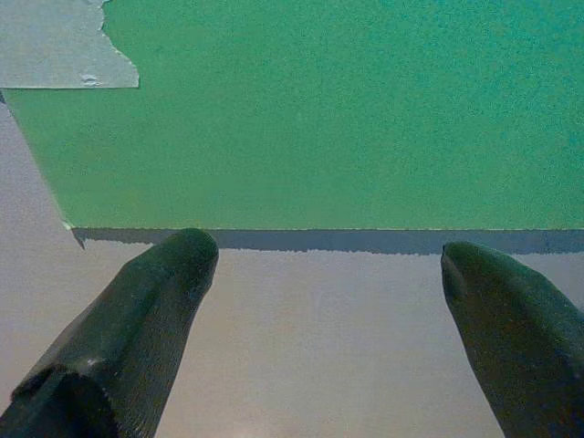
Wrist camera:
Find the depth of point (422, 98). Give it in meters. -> ~0.176 m
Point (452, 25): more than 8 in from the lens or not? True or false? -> false
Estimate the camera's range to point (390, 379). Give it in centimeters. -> ~36.7 cm
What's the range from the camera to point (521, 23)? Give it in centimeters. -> ~16.2 cm
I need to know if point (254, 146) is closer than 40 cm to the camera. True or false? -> true
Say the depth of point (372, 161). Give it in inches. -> ~7.7 in
